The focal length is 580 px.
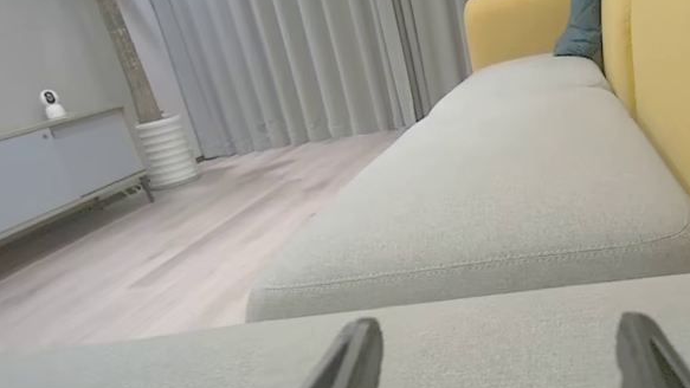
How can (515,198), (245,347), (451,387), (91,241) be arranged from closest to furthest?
1. (451,387)
2. (245,347)
3. (515,198)
4. (91,241)

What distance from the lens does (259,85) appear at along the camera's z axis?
4.25 m

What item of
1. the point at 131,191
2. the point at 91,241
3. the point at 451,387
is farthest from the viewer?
the point at 131,191

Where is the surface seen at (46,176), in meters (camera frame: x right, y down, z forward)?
(-1.221, -0.051, 2.839)

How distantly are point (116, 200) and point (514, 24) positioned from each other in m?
2.40

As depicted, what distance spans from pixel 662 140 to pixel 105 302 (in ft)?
5.47

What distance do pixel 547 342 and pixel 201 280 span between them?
169.0 centimetres

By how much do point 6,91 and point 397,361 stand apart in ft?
10.59

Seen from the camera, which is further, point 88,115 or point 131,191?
point 131,191

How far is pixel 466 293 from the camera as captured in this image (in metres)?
0.61

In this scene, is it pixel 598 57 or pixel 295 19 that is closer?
pixel 598 57

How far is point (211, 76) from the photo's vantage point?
4352 millimetres

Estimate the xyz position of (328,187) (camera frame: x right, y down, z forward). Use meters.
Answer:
(-0.066, -0.024, 2.736)

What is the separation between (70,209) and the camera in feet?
9.60

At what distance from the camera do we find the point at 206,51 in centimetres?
431.2

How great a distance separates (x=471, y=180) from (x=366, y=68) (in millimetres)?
3260

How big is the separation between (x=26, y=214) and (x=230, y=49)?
1.92m

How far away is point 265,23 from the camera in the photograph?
412.0cm

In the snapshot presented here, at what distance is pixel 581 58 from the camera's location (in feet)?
7.52

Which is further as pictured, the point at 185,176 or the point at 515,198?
the point at 185,176

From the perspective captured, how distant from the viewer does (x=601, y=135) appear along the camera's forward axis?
3.013ft

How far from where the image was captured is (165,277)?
204.7 cm

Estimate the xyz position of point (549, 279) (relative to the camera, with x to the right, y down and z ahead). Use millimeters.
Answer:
(210, 86, 577)
